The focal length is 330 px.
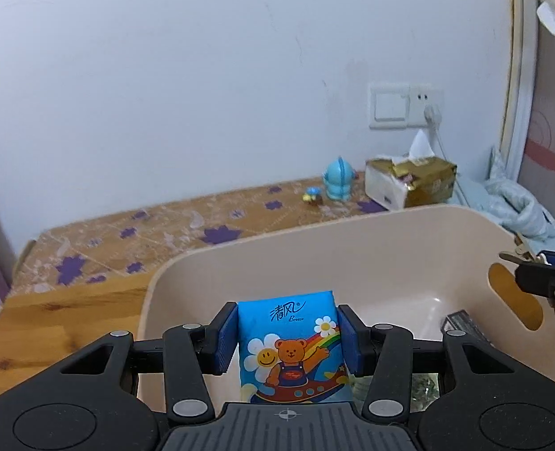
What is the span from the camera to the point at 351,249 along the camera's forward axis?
0.955 feet

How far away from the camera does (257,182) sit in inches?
24.25

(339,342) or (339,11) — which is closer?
(339,342)

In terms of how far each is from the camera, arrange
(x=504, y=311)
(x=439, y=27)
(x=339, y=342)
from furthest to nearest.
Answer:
(x=439, y=27)
(x=504, y=311)
(x=339, y=342)

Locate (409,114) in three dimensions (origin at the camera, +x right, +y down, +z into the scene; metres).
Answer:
(0.263, -0.224, 0.602)

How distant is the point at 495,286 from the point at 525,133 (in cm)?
59.8

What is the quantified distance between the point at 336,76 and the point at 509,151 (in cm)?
50.3

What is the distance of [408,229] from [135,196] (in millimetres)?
478

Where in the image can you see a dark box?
(463, 327)

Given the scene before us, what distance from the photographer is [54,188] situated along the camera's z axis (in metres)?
0.522

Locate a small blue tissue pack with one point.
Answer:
(294, 354)

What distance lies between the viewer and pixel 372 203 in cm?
53.9

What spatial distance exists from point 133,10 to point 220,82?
0.197 metres

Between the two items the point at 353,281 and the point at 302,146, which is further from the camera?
the point at 302,146

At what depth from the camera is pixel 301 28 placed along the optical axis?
484 mm

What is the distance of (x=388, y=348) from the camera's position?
86mm

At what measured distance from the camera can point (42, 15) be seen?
0.359 meters

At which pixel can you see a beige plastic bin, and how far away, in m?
(289,236), 0.271 m

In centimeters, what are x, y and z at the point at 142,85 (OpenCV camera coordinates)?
(-22.2, -22.9, 47.7)

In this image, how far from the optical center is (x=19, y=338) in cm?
32.1
